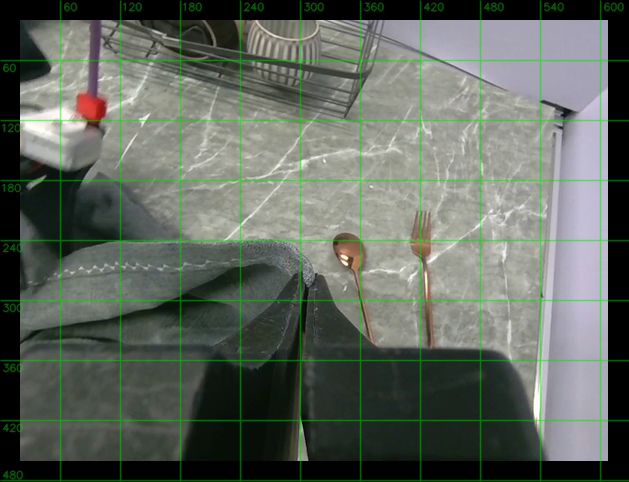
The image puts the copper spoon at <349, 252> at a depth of 18.3 in.
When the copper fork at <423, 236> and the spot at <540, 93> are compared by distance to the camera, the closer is the copper fork at <423, 236>.
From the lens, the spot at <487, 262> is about 19.5 in away.
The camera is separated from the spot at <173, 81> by 21.0 in.
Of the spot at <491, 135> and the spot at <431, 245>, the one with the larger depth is the spot at <491, 135>.
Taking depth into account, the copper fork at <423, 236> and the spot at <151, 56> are 19.1 in apart.
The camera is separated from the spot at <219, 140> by 20.0 in.
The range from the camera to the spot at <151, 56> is 21.4 in.
